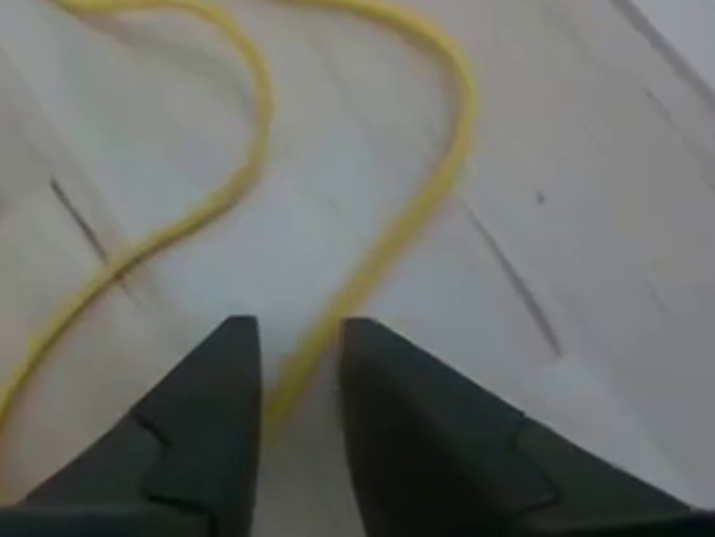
Q1. Tell me how far into the scene the surface at 462,203 sits, measured from the camera. (Unit: meters)
A1. 0.105

Q2. Not the pixel distance, the real one: how far is the surface at 389,484 from the surface at 191,57, in meters?
A2. 0.059

Q3. Quick one: depth of the surface at 191,57, in meters?
A3. 0.103

Q4. Which object lies further away from the lens, the surface at 699,242 or the surface at 389,484?
A4. surface at 699,242

Q5. How far into the scene is the surface at 535,296, counting from the camera, in meters?
A5. 0.105

Q6. Say the depth of the surface at 201,201. (Unit: meters)
A6. 0.100

